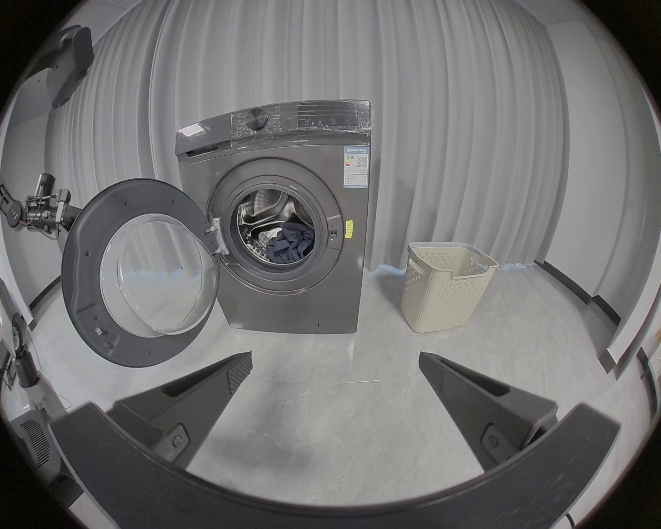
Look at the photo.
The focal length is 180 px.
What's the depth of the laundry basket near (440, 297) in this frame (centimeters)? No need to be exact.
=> 64 cm
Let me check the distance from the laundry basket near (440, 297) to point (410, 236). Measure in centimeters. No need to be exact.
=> 58 cm
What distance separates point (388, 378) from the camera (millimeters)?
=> 576 mm
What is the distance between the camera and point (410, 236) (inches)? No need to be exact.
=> 44 in
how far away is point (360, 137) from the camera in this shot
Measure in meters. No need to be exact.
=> 0.41 m
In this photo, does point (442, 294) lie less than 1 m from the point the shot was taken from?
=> yep
